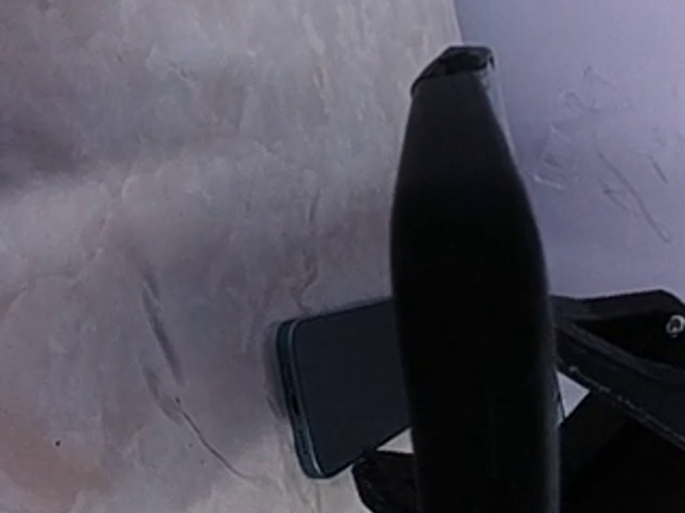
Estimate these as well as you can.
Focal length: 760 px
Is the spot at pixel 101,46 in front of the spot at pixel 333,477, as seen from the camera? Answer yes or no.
yes
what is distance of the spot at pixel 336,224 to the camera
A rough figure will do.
about 38 centimetres
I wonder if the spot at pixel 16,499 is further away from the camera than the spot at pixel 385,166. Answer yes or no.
no
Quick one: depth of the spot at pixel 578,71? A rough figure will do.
about 70 centimetres
